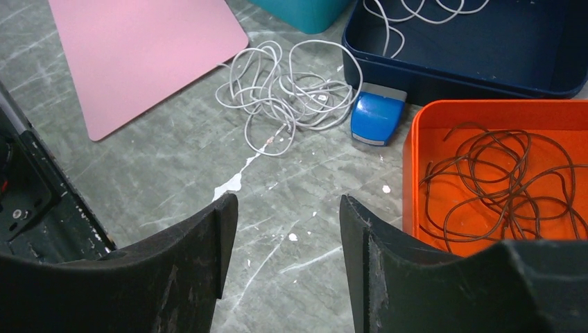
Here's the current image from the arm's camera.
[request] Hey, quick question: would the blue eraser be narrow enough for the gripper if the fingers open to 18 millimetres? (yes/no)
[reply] no
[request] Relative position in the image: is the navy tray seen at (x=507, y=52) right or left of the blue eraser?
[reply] right
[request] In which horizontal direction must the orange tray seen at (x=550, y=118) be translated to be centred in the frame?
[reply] left
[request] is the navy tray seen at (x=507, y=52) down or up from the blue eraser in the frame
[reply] up
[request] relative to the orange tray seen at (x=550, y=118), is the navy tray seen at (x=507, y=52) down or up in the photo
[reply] up
